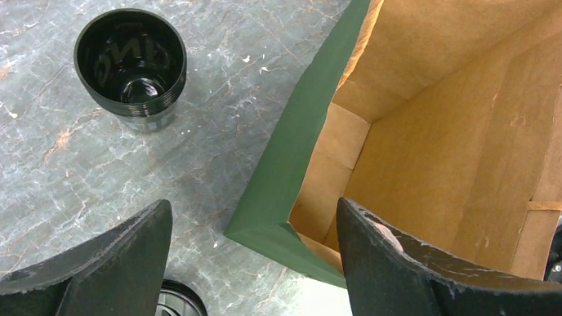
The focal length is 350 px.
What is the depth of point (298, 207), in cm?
41.1
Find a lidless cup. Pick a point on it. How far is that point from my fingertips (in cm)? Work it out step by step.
Where the fingertips would meet: at (252, 207), depth: about 14.9 cm
Lidless cup: at (131, 68), depth: about 36.4 cm
Ahead = object depth - fingertip depth = 36.4 - 14.9 = 21.5 cm
Right of the fingertips: about -12.9 cm
Down from the fingertips: about -11.7 cm
Straight-line distance = sqrt(ahead^2 + right^2 + down^2) = sqrt(21.5^2 + (-12.9)^2 + (-11.7)^2) = 27.7 cm
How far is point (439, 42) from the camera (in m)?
0.277
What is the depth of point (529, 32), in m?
0.223
